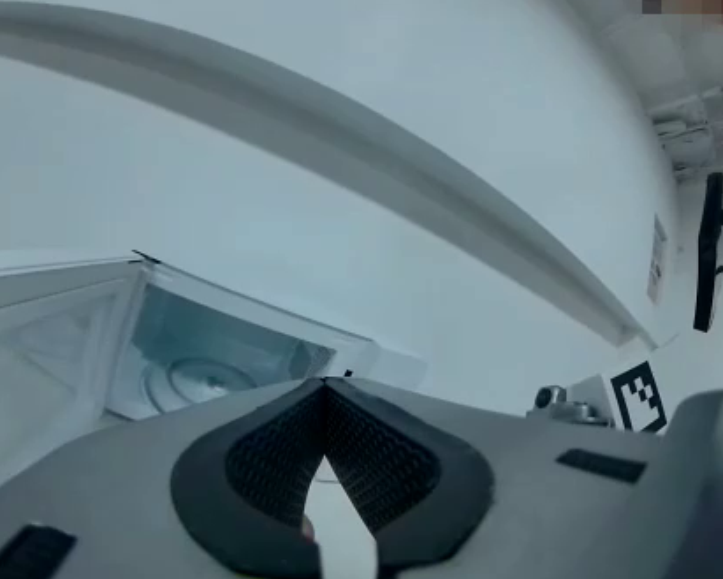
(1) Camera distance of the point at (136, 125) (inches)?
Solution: 19 in
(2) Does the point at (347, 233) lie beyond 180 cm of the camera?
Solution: No
